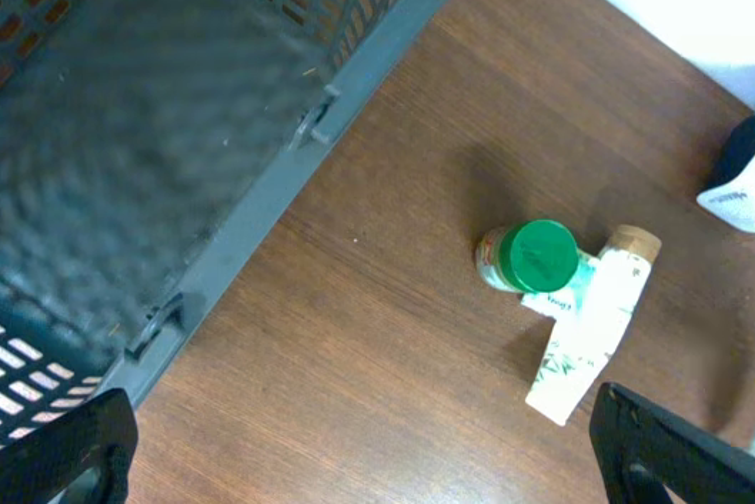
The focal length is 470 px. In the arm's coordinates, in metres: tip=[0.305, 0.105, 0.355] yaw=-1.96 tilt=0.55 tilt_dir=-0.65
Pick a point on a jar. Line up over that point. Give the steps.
Jar: pixel (525, 253)
Going straight down, the gripper lands at: (306, 307)
Error right in the picture ≈ 0.186 m
Error up in the picture ≈ 0.052 m
Picture right, in the arm's axes = (cos(yaw), sin(yaw)) = (cos(-1.96), sin(-1.96)) = (-0.379, -0.925)
Picture up, in the arm's axes = (-sin(yaw), cos(yaw)) = (0.925, -0.379)
Move = error right * picture right + error up * picture up = 0.186 * (-0.379, -0.925) + 0.052 * (0.925, -0.379) = (-0.022, -0.192) m
Target = tip + move = (0.305, 0.105) + (-0.022, -0.192) = (0.283, -0.087) m
Distance to move = sqrt((-0.022)^2 + (-0.192)^2) = 0.193 m
Lined up before the move (within 0.02 m)? 0.193 >= 0.02, so no
